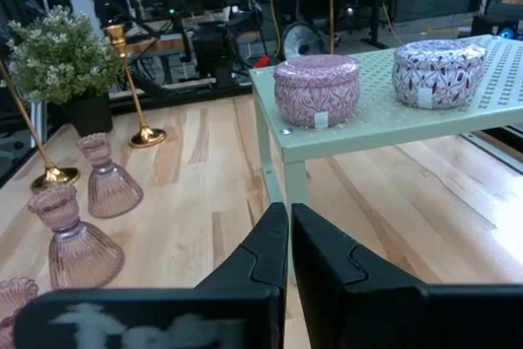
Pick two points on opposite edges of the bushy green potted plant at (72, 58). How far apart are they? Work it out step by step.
Physical size ≈ 14.1 cm
Edge pixels: (43, 101), (92, 30)
Size in the image = √((92 - 43)² + (101 - 30)²) = 86 px
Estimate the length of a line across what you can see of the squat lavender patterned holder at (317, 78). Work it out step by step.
Physical size ≈ 5.8 cm
Edge pixels: (275, 91), (359, 91)
Size in the image = 359 - 275 = 84 px
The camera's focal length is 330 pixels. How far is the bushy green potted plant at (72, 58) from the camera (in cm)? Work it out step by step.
Depth = focal length · physical size / size in the image = 330 · 14.1 / 86 = 54.1 cm
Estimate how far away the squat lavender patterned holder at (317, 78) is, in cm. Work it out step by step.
Depth = focal length · physical size / size in the image = 330 · 5.8 / 84 = 22.8 cm
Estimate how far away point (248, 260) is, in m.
0.068
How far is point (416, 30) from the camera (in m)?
3.620
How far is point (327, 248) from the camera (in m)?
0.074
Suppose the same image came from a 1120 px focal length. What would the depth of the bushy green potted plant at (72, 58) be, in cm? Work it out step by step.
Depth = focal length · physical size / size in the image = 1120 · 14.1 / 86 = 183.6 cm
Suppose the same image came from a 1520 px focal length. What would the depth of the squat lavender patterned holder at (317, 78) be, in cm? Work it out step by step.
Depth = focal length · physical size / size in the image = 1520 · 5.8 / 84 = 105.0 cm
